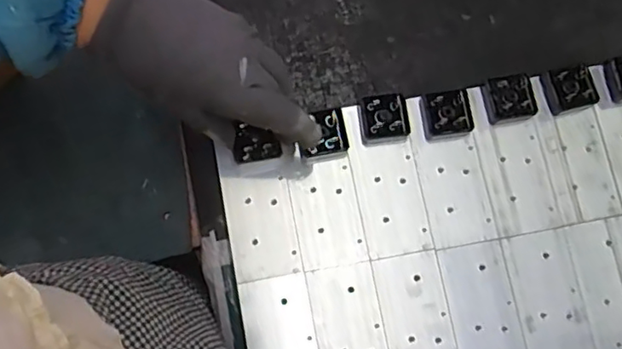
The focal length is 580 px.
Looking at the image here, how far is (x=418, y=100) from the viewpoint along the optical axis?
45.8 cm

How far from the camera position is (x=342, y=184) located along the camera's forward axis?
1.452ft

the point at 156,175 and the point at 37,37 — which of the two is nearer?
the point at 37,37

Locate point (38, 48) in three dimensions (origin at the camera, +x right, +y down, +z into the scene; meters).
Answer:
(-0.143, -0.066, 0.305)

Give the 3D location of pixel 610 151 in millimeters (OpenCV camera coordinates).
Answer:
(238, -18, 460)

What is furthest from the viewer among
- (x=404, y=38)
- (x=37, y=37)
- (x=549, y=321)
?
(x=404, y=38)

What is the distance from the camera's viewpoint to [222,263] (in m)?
0.452

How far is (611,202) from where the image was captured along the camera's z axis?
17.75 inches

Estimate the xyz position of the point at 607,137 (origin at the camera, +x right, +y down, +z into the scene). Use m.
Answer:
(0.237, -0.030, 0.462)

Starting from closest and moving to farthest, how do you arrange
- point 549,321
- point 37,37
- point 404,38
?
1. point 37,37
2. point 549,321
3. point 404,38

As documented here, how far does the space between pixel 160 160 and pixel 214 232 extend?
7.3 centimetres

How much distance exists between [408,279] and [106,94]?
11.03 inches

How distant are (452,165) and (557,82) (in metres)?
0.106

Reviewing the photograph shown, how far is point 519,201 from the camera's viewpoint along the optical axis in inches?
17.61

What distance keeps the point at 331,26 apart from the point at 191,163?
0.164 metres

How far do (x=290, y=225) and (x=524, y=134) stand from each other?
199 millimetres

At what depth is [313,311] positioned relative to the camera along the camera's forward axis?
1.384ft

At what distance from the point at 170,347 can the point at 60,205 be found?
0.577ft

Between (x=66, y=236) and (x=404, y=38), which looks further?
(x=404, y=38)

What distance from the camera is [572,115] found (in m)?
0.465

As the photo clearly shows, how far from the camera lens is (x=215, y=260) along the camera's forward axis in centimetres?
45.5

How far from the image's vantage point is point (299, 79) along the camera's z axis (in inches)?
19.02
